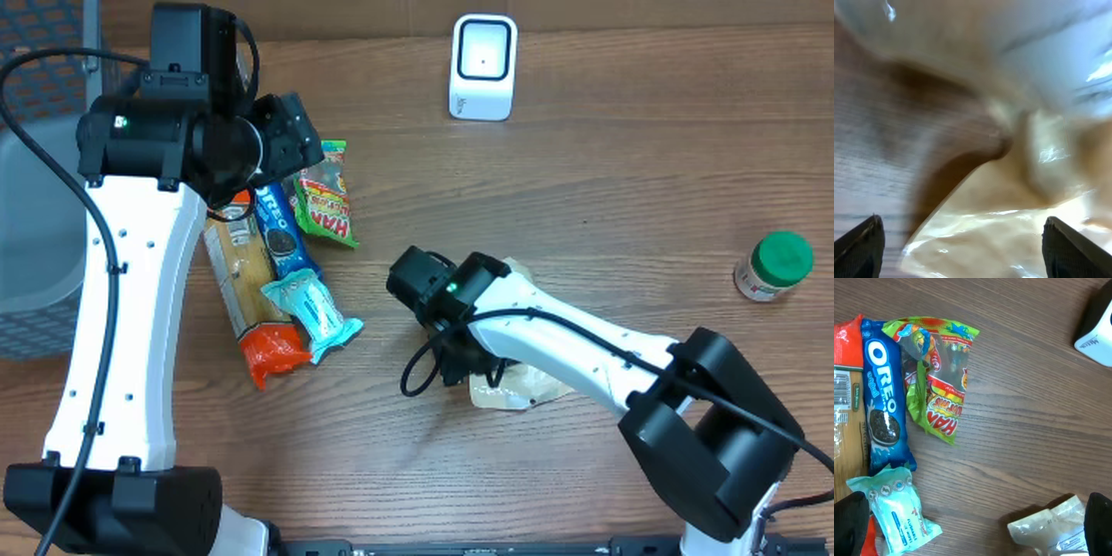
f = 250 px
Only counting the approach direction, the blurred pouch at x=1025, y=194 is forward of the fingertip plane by 36 mm.
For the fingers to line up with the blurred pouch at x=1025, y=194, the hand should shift 33 mm to the right.
